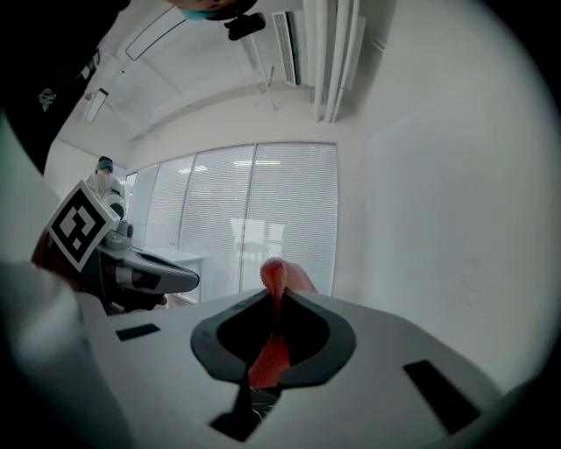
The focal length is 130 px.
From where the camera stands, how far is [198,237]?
5.520 ft

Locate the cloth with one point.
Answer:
[273,346]

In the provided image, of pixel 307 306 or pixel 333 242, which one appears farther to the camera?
pixel 333 242

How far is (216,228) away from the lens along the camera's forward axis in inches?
65.30

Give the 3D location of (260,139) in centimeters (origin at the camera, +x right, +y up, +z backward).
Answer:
(-28.4, 119.3, -172.6)

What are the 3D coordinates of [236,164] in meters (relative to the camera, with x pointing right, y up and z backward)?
(-0.633, 0.828, -1.757)

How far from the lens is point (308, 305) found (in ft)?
0.234

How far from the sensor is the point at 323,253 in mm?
1416

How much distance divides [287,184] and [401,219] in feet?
4.045

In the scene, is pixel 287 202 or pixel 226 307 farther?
pixel 287 202

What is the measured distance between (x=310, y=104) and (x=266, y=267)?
99.48 inches

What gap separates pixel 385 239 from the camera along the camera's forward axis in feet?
2.932

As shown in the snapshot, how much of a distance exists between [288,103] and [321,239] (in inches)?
86.09

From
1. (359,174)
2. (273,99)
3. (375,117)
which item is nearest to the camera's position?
(375,117)

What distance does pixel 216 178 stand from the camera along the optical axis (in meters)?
1.776

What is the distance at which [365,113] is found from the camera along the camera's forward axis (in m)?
1.137

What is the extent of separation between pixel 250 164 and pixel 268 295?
1.882 m

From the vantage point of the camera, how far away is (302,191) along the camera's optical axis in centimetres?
155.5
